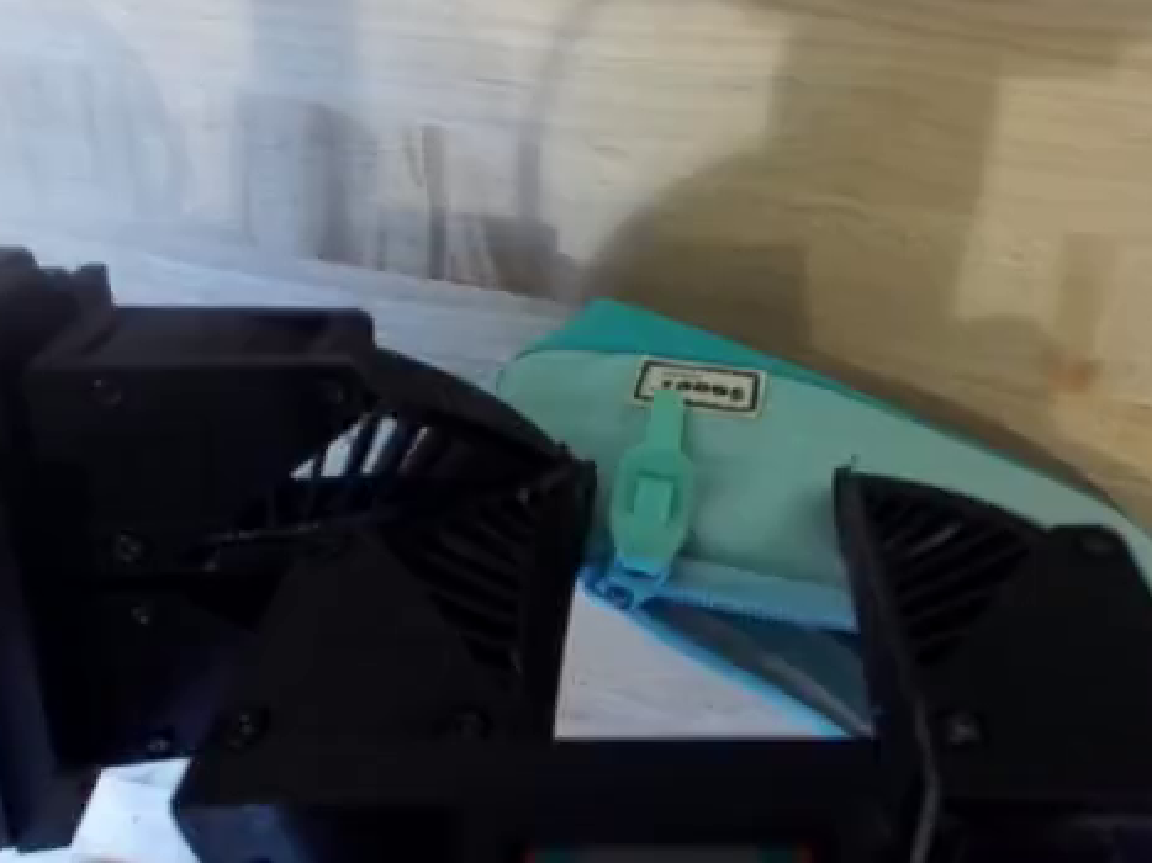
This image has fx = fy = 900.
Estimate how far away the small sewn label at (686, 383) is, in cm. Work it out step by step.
Physical span ≈ 3.3 cm
Edges: (637, 377), (762, 394)
Span in pixels = √((762 - 637)² + (394 - 377)²) = 126 px
Depth = focal length × physical span / span in pixels = 900 × 3.3 / 126 = 23.6 cm
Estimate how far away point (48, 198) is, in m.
0.281
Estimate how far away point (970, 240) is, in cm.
25.9
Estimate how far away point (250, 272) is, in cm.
28.3
